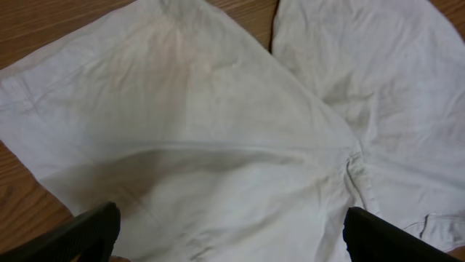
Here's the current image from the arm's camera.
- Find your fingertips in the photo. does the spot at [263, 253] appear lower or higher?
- Lower.
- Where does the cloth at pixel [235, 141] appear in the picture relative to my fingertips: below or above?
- Above.
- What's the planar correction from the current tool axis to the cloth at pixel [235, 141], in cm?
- Right by 0.3 cm, down by 7.0 cm.
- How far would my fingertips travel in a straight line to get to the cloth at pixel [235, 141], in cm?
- 20.3 cm.
